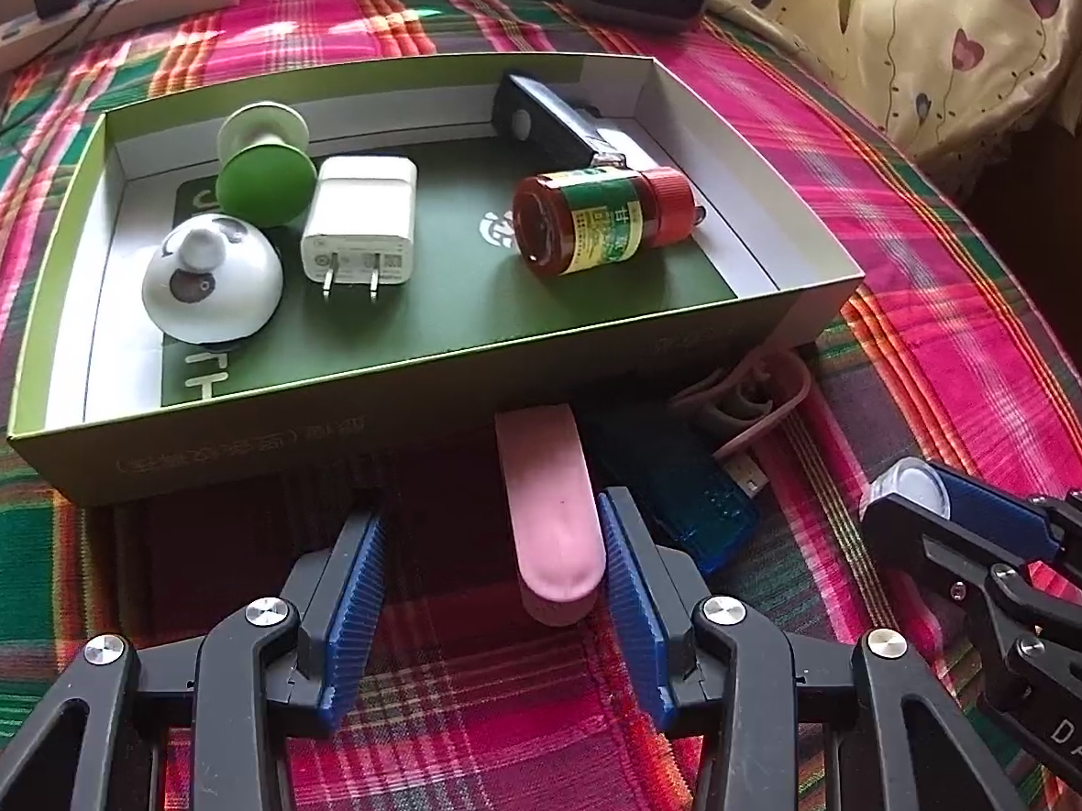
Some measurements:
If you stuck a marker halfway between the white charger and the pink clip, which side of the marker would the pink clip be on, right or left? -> Right.
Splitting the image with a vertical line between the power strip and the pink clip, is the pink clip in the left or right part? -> Right.
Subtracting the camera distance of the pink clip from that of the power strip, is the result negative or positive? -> Positive.
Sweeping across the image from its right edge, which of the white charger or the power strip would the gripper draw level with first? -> The white charger.
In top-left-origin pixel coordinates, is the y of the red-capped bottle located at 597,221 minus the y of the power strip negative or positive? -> Positive.
